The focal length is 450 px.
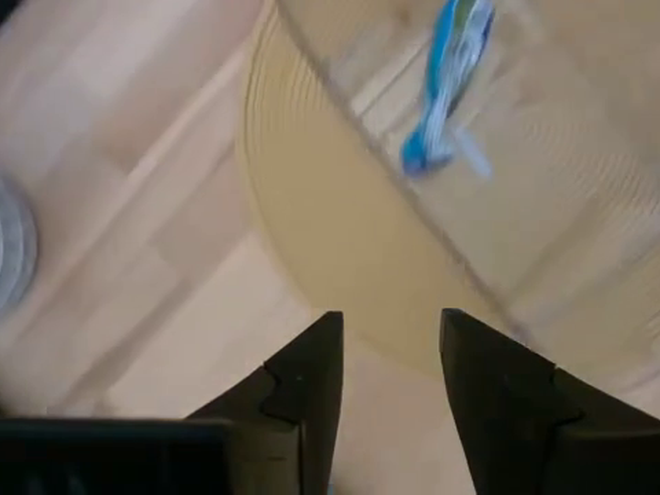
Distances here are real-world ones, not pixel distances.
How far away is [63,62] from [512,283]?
1.177ft

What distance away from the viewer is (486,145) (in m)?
0.308

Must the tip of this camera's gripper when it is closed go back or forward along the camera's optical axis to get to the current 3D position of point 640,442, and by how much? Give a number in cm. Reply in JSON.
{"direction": "back", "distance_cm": 6.9}

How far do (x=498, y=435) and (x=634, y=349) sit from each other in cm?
29.4

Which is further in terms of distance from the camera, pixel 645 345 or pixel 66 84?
pixel 66 84

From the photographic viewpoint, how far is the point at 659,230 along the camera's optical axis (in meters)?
0.299

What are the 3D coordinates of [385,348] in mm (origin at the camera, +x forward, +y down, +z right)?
(308, 70, 39)

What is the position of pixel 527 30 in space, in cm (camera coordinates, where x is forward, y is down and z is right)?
(30.8, -15.1, 13.8)

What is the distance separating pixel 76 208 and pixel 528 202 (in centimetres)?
32.2

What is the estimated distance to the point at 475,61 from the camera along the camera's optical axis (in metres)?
0.290

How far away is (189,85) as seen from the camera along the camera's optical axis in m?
0.321

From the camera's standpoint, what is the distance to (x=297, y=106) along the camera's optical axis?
12.44 inches

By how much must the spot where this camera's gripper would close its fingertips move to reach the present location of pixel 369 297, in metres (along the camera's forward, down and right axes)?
(0.199, 0.015, 0.015)

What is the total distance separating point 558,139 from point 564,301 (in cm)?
11.2

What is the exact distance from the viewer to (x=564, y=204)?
304 millimetres

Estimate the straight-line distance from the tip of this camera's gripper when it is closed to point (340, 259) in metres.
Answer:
0.201

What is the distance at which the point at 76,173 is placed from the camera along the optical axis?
32.5 cm

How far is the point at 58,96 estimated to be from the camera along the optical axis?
32.7 cm

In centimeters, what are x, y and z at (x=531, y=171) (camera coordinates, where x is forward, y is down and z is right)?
(30.6, -5.3, 13.9)

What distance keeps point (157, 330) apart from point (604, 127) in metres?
0.344

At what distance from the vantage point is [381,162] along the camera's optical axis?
31.2cm

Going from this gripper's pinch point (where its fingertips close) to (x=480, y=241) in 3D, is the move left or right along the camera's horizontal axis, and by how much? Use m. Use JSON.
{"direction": "right", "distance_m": 0.092}

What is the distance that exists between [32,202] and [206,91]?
5.95 inches
